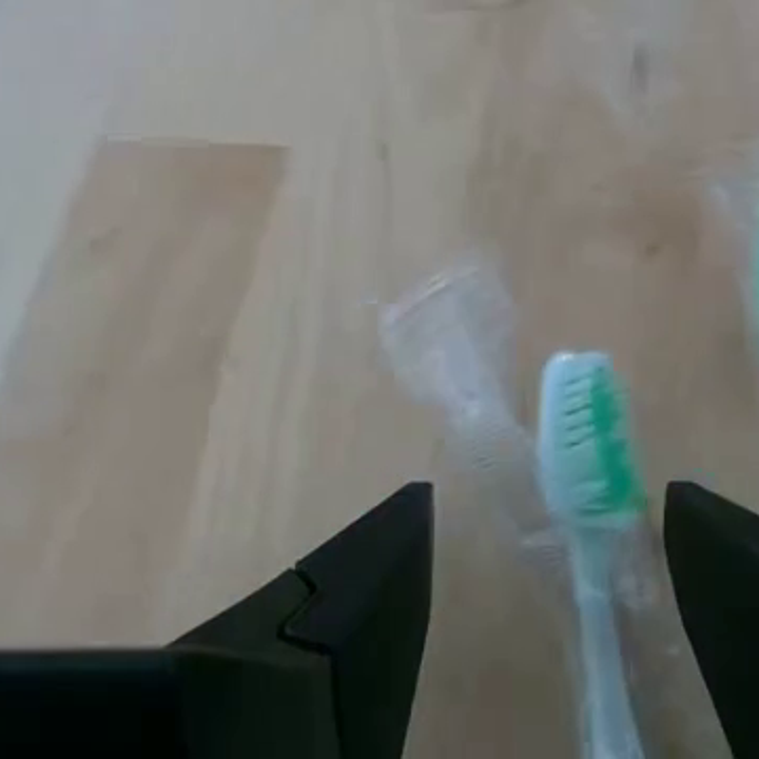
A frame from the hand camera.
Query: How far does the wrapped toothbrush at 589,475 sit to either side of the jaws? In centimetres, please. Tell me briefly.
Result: 0.8 cm to the right, approximately.
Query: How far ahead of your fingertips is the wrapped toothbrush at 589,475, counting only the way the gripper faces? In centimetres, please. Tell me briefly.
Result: Close to 1.1 cm.
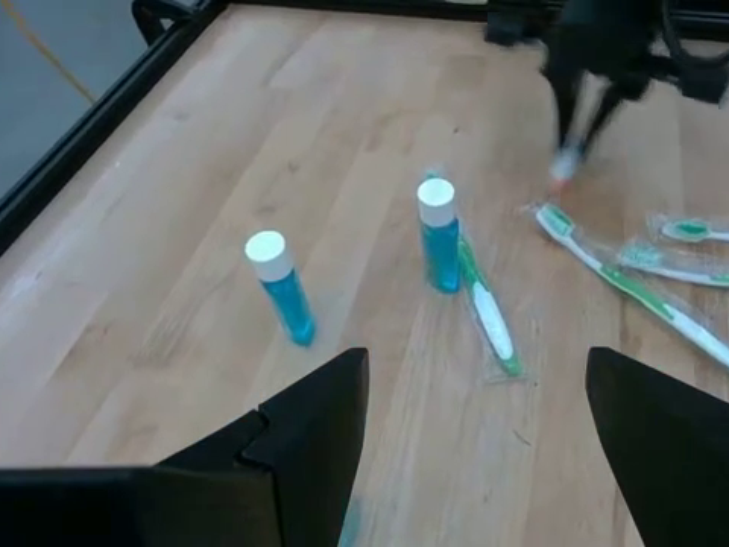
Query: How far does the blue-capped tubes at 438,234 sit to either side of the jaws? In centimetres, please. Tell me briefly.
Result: 0.6 cm to the left, approximately.
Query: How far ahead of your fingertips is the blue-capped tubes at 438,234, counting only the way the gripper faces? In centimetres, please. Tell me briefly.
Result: Close to 20.2 cm.
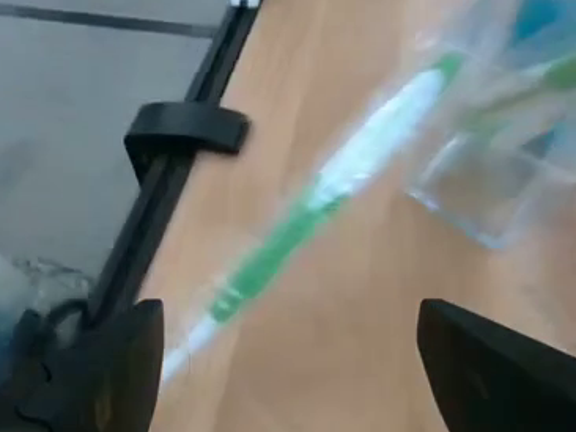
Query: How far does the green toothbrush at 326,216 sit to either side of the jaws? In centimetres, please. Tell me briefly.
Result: 2.5 cm to the right, approximately.
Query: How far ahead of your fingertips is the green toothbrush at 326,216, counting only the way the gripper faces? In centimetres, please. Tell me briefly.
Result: Close to 11.0 cm.
